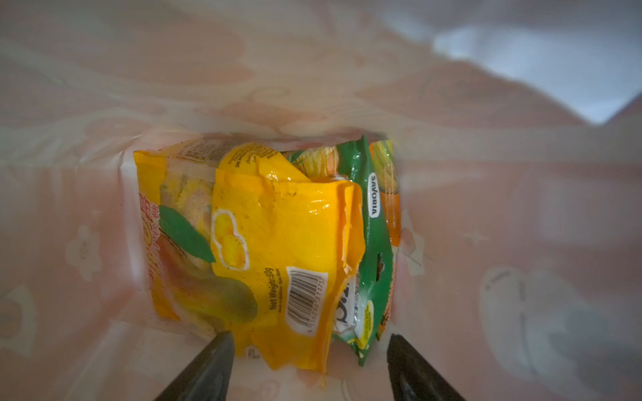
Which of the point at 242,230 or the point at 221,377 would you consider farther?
the point at 242,230

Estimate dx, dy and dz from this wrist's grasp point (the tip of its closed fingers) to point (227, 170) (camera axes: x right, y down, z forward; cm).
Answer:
(-4.9, -7.4, 4.0)

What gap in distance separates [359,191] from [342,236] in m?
0.025

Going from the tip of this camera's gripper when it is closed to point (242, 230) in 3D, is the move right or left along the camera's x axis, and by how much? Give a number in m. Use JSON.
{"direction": "left", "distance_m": 0.041}

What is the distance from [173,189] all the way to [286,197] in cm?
8.7

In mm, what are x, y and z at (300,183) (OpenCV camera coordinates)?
(-5, -15, 122)

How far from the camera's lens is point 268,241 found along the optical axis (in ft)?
0.442

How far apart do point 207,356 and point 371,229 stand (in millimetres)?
103

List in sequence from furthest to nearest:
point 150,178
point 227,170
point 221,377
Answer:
1. point 150,178
2. point 227,170
3. point 221,377

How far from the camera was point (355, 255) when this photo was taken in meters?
0.130

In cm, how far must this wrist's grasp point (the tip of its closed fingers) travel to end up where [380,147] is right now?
11.0

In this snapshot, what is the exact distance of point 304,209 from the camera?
0.122 m

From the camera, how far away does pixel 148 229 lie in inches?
6.85

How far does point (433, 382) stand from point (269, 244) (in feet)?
0.319

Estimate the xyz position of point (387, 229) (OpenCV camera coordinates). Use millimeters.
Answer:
(52, 11, 151)

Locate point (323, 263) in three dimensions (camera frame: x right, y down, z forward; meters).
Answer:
(0.008, 0.027, 0.129)

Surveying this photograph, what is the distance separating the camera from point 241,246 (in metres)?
0.142

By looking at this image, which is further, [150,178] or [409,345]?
[150,178]

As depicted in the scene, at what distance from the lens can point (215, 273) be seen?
15.6 centimetres

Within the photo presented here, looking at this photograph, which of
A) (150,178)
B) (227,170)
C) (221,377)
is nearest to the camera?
(221,377)

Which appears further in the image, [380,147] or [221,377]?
[380,147]

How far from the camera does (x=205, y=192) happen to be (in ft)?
0.475

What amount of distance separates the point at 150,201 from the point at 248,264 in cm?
9.0

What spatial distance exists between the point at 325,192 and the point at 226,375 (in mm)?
85

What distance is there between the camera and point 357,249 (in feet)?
0.426

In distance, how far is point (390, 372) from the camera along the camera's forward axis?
0.089m
